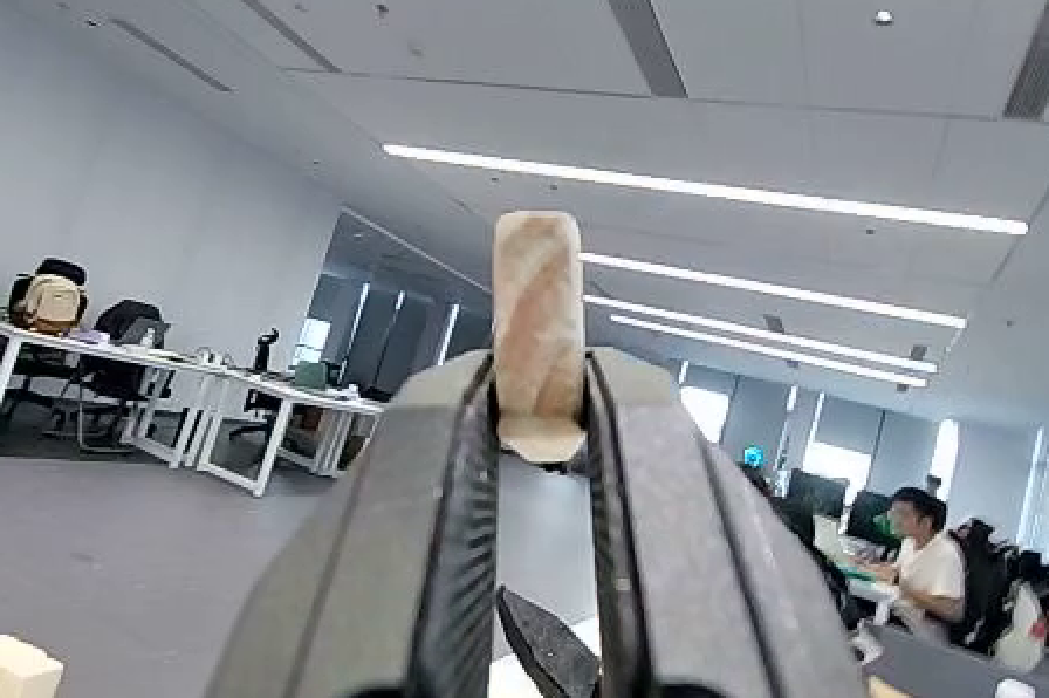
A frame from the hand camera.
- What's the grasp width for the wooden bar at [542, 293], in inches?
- About 0.5 in
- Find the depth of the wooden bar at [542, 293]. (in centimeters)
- About 9.6 cm
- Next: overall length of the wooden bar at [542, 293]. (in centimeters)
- About 3.6 cm
